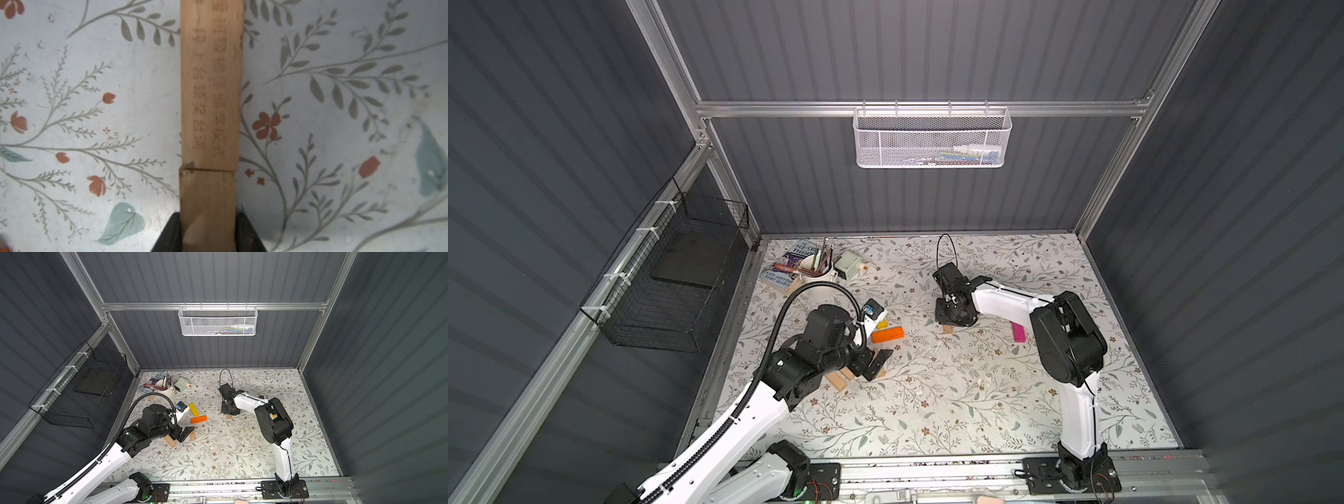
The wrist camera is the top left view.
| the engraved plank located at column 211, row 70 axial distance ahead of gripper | 0.010 m |
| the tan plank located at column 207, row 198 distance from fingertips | 0.023 m |
